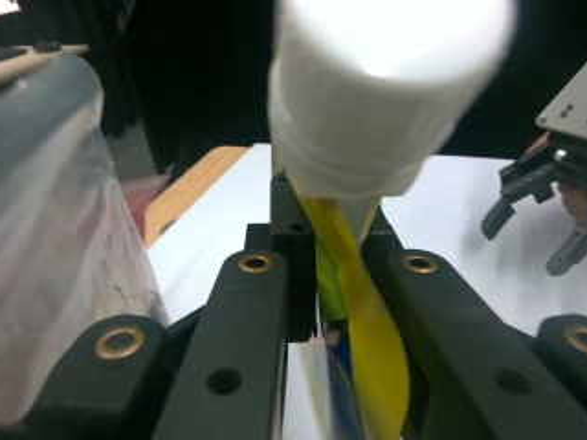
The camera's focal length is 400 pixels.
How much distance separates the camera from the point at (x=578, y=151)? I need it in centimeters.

About 35.0 cm.

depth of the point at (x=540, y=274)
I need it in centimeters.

Estimated at 39.4 cm.

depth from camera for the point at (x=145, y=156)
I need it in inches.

Its depth is about 87.9 in.

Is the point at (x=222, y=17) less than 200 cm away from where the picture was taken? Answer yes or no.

yes

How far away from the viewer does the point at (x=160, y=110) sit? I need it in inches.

It's about 57.4 in away.

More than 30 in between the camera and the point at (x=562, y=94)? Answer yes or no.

no

